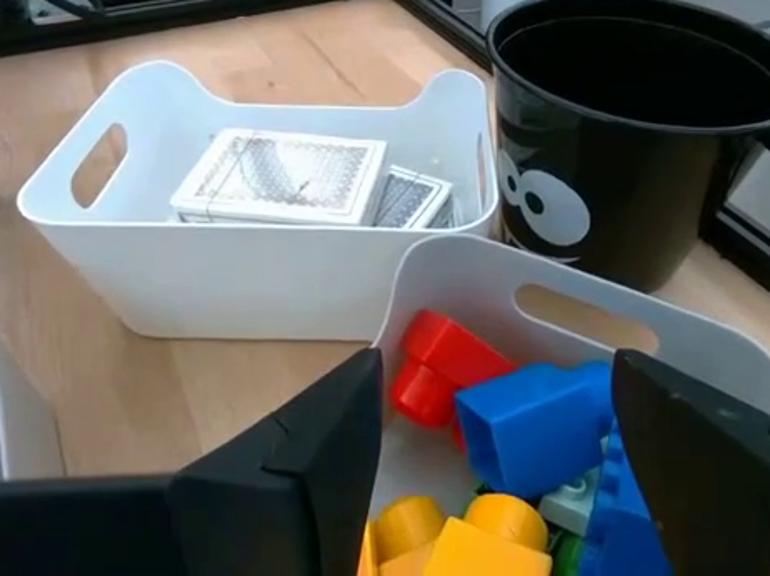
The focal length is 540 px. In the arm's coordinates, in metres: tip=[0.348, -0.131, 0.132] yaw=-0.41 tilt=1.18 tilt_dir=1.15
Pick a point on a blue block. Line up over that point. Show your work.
Blue block: pixel (535, 415)
Going straight down, the gripper lands at: (485, 515)
Error right in the picture ≈ 0.017 m
Error up in the picture ≈ 0.027 m
Picture right, in the arm's axes = (cos(yaw), sin(yaw)) = (cos(-0.41), sin(-0.41)) = (0.917, -0.399)
Picture up, in the arm's axes = (-sin(yaw), cos(yaw)) = (0.399, 0.917)
Move = error right × picture right + error up × picture up = 0.017 × (0.917, -0.399) + 0.027 × (0.399, 0.917) = (0.026, 0.018) m
Target = tip + move = (0.348, -0.131) + (0.026, 0.018) = (0.374, -0.113) m
Distance to move = √(0.026² + 0.018²) = 0.032 m
Lined up to begin with (within 0.02 m)? 0.032 ≥ 0.02, so no
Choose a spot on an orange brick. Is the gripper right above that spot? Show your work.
Orange brick: pixel (472, 551)
Going straight down, the gripper lands at: (485, 515)
Error right in the picture ≈ -0.004 m
Error up in the picture ≈ -0.013 m
Picture right, in the arm's axes = (cos(yaw), sin(yaw)) = (cos(-0.41), sin(-0.41)) = (0.917, -0.399)
Picture up, in the arm's axes = (-sin(yaw), cos(yaw)) = (0.399, 0.917)
Move = error right × picture right + error up × picture up = -0.004 × (0.917, -0.399) + (-0.013) × (0.399, 0.917) = (-0.009, -0.010) m
Target = tip + move = (0.348, -0.131) + (-0.009, -0.010) = (0.339, -0.141) m
Distance to move = √((-0.009)² + (-0.010)²) = 0.013 m
Lined up (within 0.02 m)? 0.013 < 0.02, so yes
